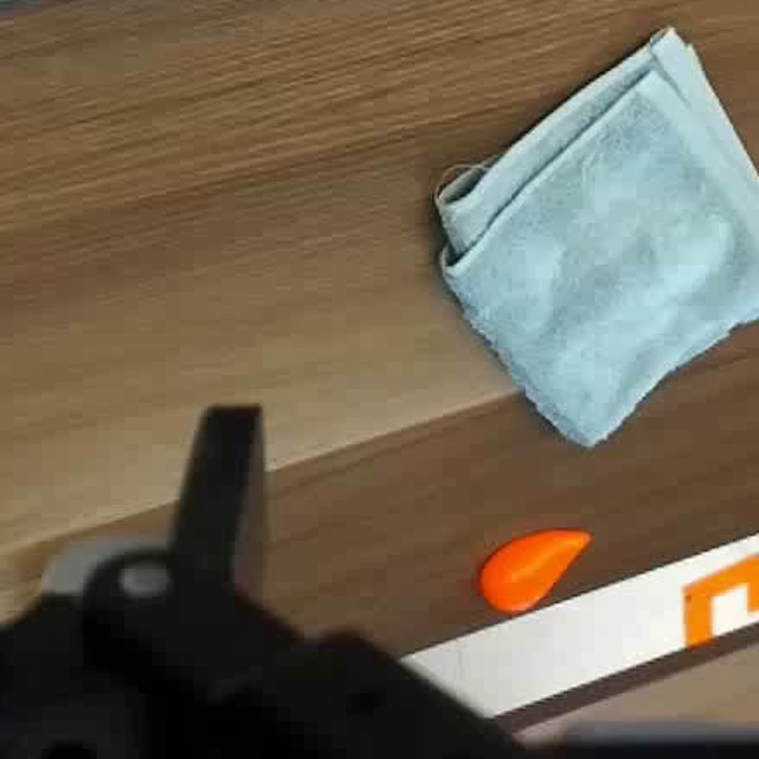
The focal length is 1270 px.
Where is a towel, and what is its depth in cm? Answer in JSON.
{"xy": [625, 256], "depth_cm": 70.4}
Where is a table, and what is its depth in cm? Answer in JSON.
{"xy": [127, 256], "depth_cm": 63.9}
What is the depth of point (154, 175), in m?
0.625
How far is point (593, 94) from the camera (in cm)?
66.0
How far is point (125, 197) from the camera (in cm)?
62.5
